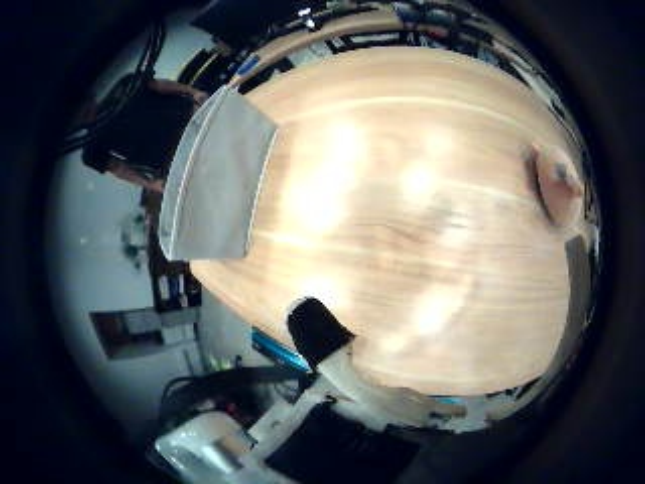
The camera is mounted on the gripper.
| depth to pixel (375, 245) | 8in |
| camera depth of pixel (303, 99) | 11in |
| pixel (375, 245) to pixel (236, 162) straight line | 11in |
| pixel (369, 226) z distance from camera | 8in |
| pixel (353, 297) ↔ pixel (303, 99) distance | 17in |
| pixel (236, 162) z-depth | 9in |
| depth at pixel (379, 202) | 8in |
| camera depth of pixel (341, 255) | 9in |
